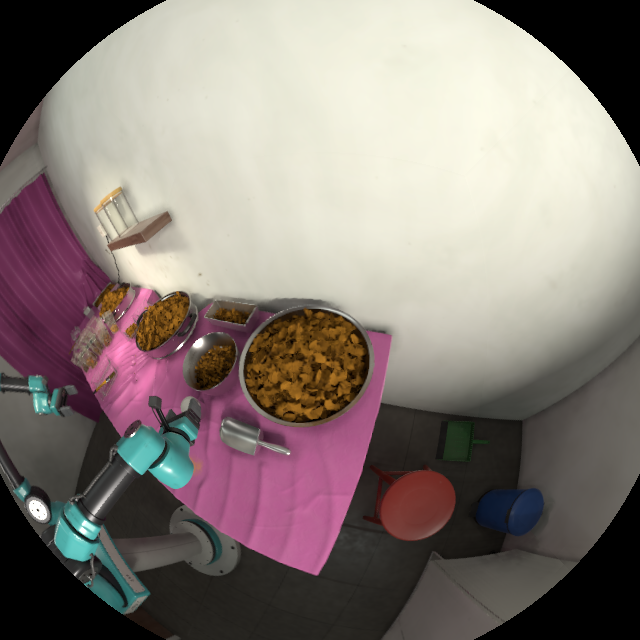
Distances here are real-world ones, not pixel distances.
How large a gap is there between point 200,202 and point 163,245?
366mm

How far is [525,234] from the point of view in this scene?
25.6cm

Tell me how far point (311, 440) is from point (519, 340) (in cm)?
67.5

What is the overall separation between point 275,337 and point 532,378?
101.1 centimetres

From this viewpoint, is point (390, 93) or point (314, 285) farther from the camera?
point (314, 285)

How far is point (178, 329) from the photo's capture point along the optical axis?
649mm

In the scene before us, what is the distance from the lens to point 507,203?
23.7cm

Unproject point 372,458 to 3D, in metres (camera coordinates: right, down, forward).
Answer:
(0.292, 0.770, 0.992)

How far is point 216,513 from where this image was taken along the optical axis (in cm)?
34.0

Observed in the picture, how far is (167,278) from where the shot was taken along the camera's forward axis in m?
0.87

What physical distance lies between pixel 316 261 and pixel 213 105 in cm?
45.9

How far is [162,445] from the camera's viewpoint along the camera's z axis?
0.27 m

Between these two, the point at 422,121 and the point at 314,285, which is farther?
the point at 314,285

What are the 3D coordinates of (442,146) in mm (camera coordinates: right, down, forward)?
(197, -279, 222)

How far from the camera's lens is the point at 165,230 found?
0.59m

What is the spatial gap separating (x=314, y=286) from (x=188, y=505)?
738 mm

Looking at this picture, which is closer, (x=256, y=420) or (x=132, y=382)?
(x=256, y=420)

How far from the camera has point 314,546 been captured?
285 mm

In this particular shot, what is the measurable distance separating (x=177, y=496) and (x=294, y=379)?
20.36 inches

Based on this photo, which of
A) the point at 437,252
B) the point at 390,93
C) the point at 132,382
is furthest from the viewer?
the point at 132,382

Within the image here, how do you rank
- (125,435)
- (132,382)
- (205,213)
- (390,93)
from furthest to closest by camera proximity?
1. (132,382)
2. (205,213)
3. (125,435)
4. (390,93)

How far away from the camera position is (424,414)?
3.587 feet

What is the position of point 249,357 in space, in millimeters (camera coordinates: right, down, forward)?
(-185, 99, 536)
